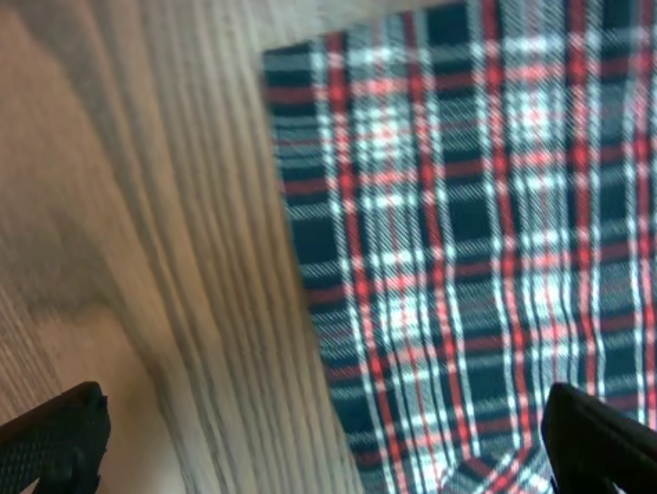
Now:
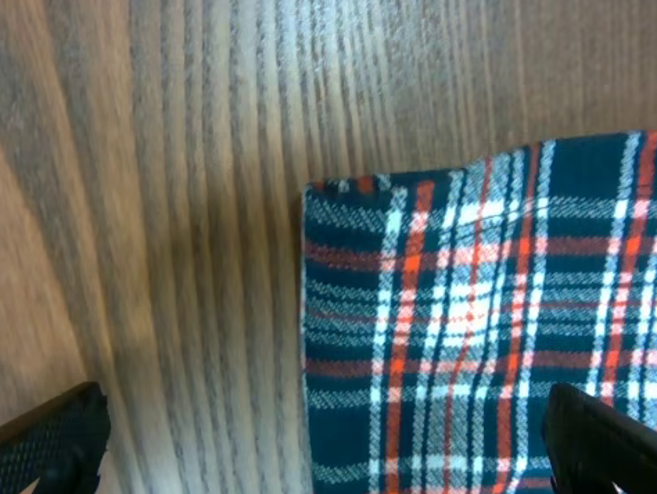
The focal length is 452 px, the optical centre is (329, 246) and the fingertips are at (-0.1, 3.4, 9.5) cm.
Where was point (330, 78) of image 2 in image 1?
out of view
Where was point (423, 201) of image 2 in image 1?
[333, 45]
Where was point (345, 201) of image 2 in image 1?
[285, 53]
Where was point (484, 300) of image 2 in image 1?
[396, 123]
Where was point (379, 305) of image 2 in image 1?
[320, 128]
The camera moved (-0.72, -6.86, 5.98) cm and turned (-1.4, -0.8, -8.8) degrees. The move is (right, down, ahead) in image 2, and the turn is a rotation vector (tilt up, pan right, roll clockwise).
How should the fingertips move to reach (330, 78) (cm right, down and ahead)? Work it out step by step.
In image 1: out of view, so can't triangulate
Depth by eye ≈ 12.3 cm
Right of the camera = (x − centre x) × depth ÷ focal length = (330 − 329) × 12.3 ÷ 452 = 0.0 cm
Down from the camera = (y − centre y) × depth ÷ focal length = (78 − 246) × 12.3 ÷ 452 = -4.6 cm
From the fingertips = (right, down, depth) − fingertips = (0.0, -4.6, 12.3) − (-0.1, 3.4, 9.5) = (0.1, -8.0, 2.8) cm
Would closing now pinch that exact spot? no
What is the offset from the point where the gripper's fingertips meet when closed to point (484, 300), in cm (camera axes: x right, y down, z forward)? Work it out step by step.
In image 1: (396, 123)
Lens distortion: small
Corrected for the turn = (396, 123) rotated by (1.4, 0.8, 8.8) degrees = (422, 123)
Parallax in y = 123 − 300 = -177 px
Pixels from centre = 123 − 246 = -123 px
Depth = (focal length × move down − pixels from centre × move ahead) ÷ parallax = (452 × (-6.86) − (-123) × 5.98) ÷ (-177) = (-3100.72 − (-735.54)) ÷ (-177) = -2365.18 ÷ (-177) = 13.4 cm
Right of the camera = (x − centre x) × depth ÷ focal length = (484 − 329) × 13.4 ÷ 452 = 4.6 cm
Down from the camera = (y − centre y) × depth ÷ focal length = (300 − 246) × 13.4 ÷ 452 = 1.6 cm
From the fingertips = (right, down, depth) − fingertips = (4.6, 1.6, 13.4) − (-0.1, 3.4, 9.5) = (4.7, -1.8, 3.9) cm
Would closing now pinch that exact spot? no
